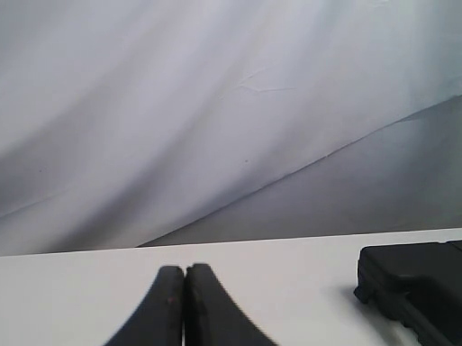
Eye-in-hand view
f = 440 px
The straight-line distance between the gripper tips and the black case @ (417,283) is 17.5 in.
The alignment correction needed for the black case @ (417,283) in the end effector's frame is 10.0 in right and 7.3 in down.
